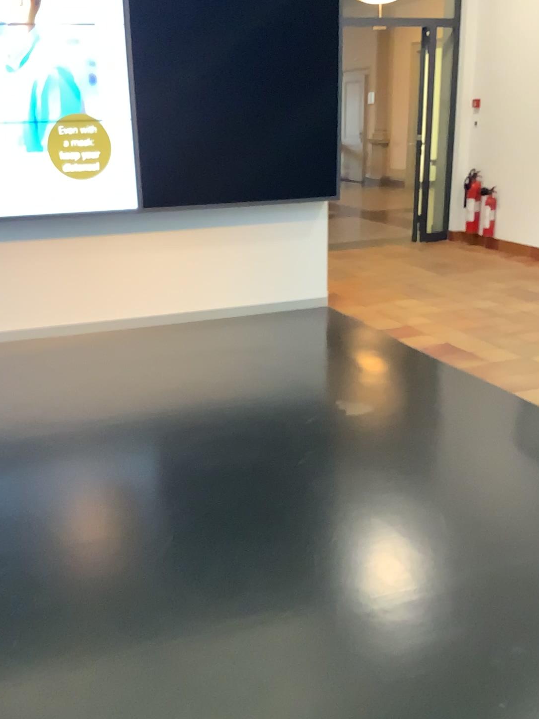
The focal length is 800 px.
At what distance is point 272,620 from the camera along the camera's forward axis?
2.48 meters

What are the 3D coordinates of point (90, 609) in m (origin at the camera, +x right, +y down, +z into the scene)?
(-0.58, 0.81, 2.54)

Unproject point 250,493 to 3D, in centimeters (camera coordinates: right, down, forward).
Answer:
(-8, 56, 333)

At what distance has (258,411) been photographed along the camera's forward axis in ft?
14.0

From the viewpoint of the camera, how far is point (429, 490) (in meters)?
3.33

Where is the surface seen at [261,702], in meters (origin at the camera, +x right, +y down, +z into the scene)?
(-0.02, 0.92, 2.12)

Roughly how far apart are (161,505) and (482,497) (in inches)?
51.5

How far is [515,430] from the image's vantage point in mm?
3937

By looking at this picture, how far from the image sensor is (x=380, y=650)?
7.65 ft

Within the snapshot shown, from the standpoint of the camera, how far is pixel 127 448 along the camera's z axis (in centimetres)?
380

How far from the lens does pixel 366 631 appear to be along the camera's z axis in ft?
7.94

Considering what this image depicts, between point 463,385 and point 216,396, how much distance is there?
55.3 inches

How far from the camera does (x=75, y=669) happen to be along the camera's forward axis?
2255mm

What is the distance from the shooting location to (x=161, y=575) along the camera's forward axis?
2728mm
